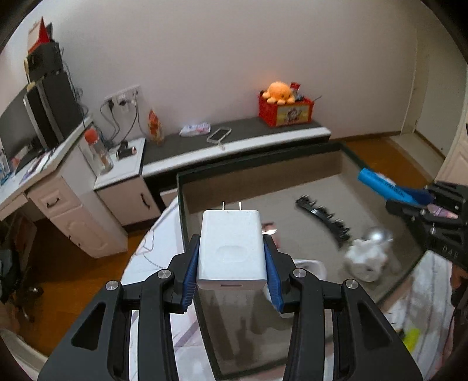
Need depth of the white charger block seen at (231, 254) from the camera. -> 9.7 centimetres
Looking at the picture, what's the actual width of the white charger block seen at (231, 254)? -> 3.8 centimetres
